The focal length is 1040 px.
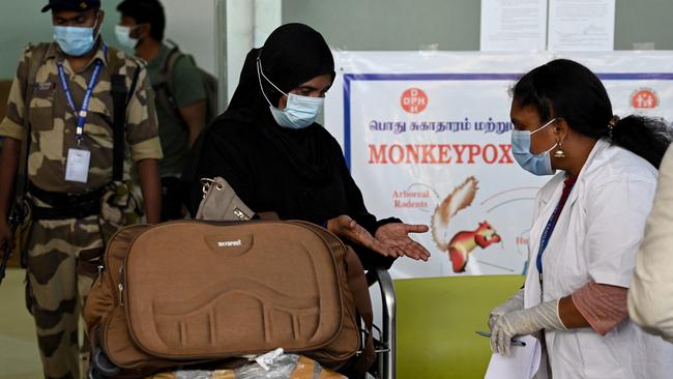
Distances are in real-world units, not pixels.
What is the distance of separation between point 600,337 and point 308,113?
3.33 feet

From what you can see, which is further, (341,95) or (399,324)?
(341,95)

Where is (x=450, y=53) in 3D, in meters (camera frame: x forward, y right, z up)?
(4.27, 0.47, 0.56)

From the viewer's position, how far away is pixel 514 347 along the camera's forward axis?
258 cm

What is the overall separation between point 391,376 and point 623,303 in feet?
2.04

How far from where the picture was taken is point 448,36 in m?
4.31

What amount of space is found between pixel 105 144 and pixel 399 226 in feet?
4.75

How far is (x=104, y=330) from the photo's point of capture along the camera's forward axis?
2328 mm

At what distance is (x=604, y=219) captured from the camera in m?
2.34

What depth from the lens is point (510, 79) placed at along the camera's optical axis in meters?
4.27

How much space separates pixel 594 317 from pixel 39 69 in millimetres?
2392

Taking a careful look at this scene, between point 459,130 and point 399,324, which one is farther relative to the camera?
point 459,130

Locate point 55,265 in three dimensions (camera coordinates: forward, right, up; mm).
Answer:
(3848, -1045, -283)

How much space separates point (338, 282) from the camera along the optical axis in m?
2.46

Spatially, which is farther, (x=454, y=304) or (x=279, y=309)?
(x=454, y=304)

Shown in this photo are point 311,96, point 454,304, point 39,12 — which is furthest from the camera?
point 39,12

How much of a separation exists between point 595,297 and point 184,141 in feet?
10.3

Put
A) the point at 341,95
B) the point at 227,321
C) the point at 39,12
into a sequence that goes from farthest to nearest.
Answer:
the point at 39,12 > the point at 341,95 > the point at 227,321

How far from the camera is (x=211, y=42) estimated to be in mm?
6734

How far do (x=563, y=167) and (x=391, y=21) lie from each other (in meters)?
1.88

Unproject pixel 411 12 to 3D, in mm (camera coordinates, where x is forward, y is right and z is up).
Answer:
(4305, 312, 734)

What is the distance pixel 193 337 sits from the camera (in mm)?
2299

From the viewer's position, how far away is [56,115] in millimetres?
3816
